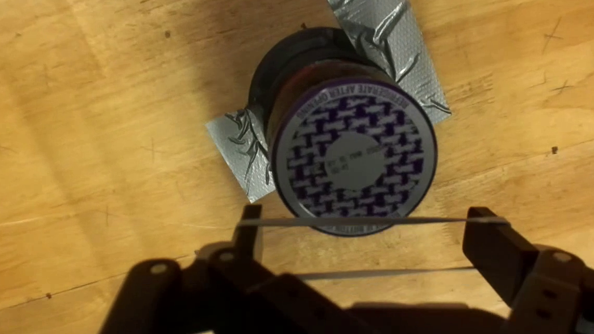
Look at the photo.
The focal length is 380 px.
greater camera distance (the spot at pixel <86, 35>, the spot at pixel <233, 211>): the spot at pixel <233, 211>
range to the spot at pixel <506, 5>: 25.5 centimetres
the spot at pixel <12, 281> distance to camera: 31.9 centimetres
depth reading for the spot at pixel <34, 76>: 26.0 centimetres
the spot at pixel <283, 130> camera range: 15.0 centimetres
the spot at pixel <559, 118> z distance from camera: 28.5 centimetres
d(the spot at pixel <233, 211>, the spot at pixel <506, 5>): 24.3 centimetres
